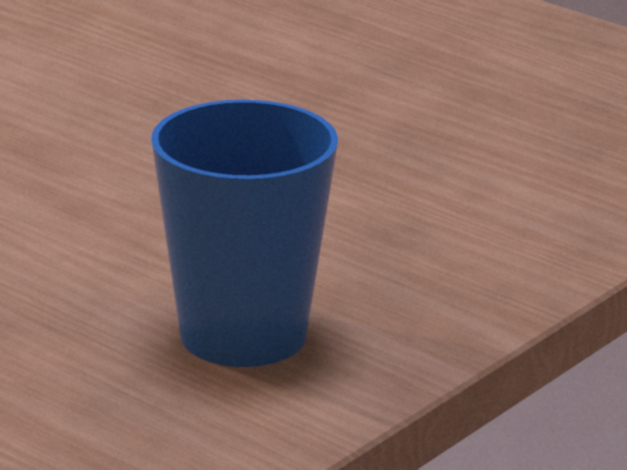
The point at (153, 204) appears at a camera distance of 1249 mm.
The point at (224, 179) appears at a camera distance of 1054 mm.
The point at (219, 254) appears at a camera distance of 1076 mm.
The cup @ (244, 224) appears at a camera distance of 1066 mm.
